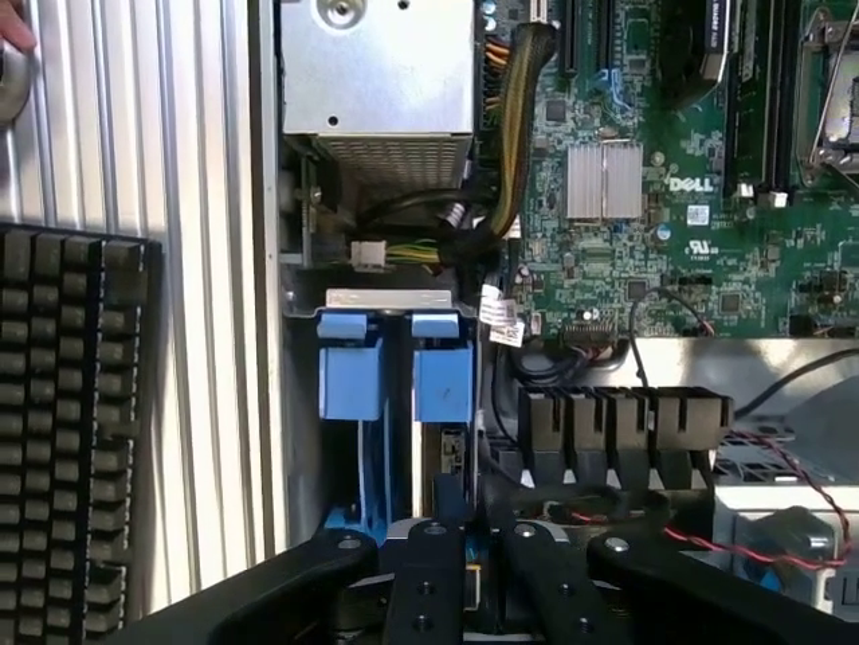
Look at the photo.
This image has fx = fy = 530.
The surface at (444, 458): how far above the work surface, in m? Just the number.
0.151
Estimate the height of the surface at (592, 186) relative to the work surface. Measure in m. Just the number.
0.023
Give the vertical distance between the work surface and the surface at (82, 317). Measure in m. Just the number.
0.041
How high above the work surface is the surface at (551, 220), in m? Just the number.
0.015
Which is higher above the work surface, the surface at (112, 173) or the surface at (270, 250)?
surface at (270, 250)
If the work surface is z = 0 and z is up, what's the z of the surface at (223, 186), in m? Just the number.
0.000
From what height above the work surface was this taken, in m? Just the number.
0.344
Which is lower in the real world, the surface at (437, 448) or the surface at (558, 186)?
surface at (558, 186)
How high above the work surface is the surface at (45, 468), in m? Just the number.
0.038
